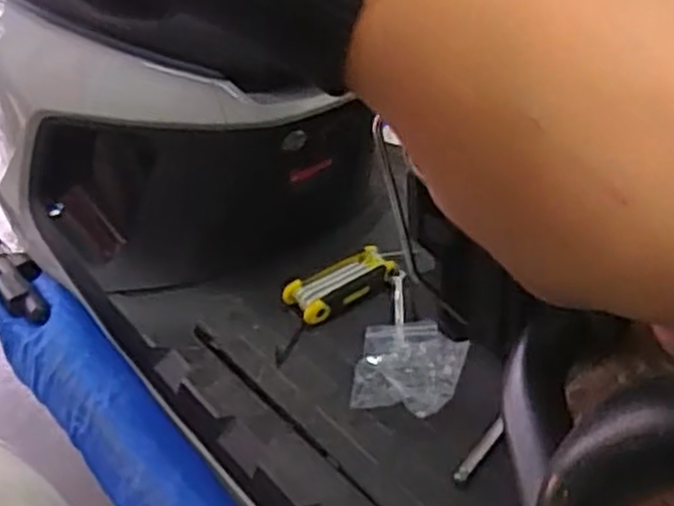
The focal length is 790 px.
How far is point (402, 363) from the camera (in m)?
0.629
